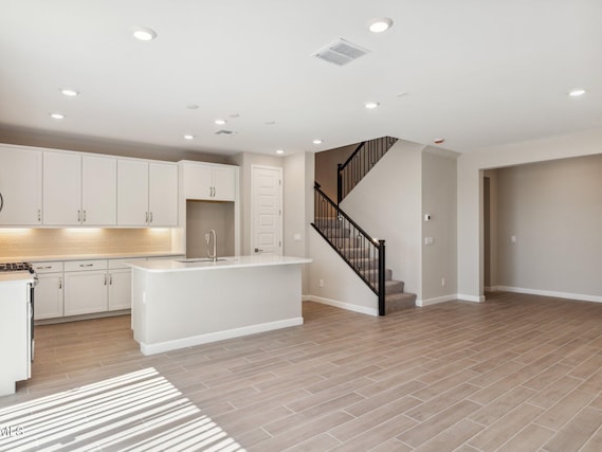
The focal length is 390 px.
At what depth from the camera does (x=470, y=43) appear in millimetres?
3119

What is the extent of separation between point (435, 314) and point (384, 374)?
9.78 ft

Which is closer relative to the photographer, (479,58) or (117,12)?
(117,12)

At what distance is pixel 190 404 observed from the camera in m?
3.11

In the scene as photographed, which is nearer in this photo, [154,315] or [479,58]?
[479,58]

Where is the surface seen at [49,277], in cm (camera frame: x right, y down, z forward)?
(-375, 77, 561)

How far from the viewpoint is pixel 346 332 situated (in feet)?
17.5

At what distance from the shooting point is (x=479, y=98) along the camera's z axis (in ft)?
14.7

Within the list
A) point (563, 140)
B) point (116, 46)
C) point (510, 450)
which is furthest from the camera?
point (563, 140)

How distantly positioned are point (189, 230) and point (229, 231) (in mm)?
756

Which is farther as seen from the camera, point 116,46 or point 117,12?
point 116,46

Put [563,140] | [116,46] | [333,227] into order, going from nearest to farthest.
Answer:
1. [116,46]
2. [563,140]
3. [333,227]

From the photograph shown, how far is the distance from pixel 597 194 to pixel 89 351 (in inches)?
352

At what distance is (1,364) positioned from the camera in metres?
3.23

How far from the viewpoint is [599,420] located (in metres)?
3.00

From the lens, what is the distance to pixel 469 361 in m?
4.25

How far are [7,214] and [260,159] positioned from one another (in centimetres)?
423

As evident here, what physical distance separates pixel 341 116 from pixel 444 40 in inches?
84.1

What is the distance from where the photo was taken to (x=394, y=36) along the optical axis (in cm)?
297

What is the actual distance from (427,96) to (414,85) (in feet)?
1.46

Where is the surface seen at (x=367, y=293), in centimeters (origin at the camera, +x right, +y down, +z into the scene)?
(112, 115, 660)

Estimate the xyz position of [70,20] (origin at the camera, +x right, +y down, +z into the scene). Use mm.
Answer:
(-1631, -1451, 2671)

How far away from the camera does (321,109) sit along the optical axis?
4790 millimetres
